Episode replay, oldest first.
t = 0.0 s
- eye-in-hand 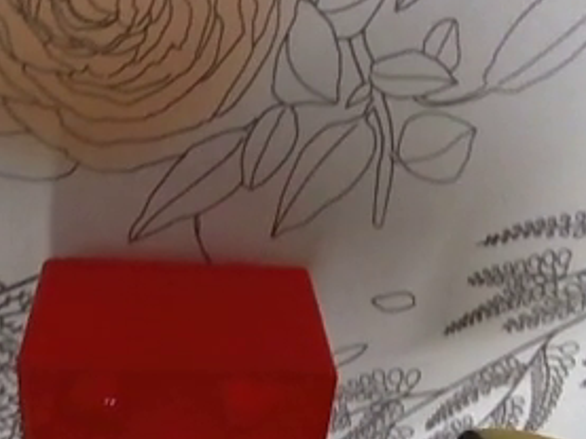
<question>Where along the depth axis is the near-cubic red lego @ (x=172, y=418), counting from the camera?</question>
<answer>8.5cm</answer>
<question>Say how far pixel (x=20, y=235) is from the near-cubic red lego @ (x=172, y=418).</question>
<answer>3.0cm</answer>
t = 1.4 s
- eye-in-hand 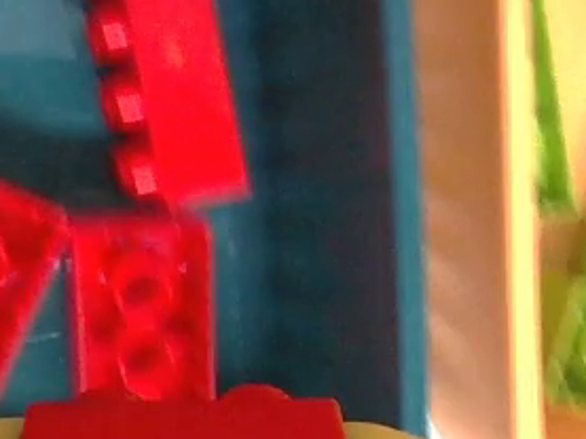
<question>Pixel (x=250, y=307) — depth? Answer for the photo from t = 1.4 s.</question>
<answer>21.3cm</answer>
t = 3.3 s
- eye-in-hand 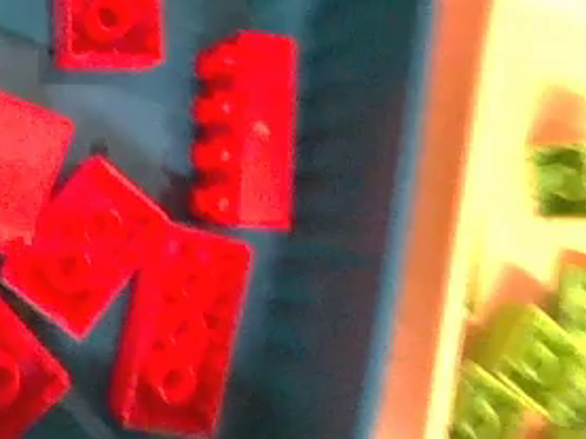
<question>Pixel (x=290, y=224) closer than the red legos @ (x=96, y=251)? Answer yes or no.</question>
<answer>no</answer>
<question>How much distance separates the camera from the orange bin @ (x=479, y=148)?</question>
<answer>27.3cm</answer>
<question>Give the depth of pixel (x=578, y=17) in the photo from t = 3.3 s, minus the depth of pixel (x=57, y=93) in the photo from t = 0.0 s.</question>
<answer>28.5cm</answer>
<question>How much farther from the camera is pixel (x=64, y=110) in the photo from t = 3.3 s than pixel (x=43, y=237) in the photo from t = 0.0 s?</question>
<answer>17.1cm</answer>
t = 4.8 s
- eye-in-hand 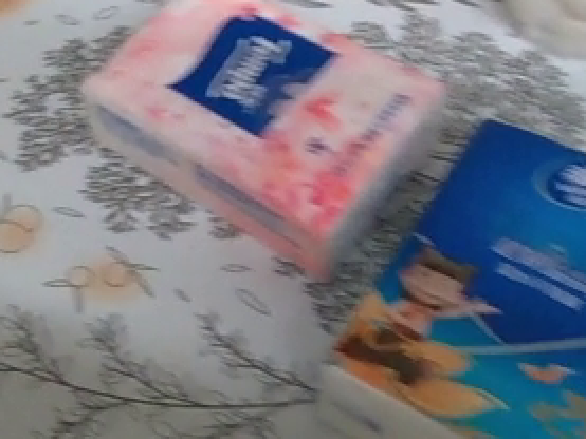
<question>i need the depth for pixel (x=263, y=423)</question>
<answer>17.9cm</answer>
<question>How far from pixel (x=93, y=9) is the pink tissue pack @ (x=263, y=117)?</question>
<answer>9.1cm</answer>
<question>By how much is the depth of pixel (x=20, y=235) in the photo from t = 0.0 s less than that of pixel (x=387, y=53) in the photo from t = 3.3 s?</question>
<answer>17.5cm</answer>
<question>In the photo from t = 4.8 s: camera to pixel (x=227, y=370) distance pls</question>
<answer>18.5cm</answer>
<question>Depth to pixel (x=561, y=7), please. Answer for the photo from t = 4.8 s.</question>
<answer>23.3cm</answer>
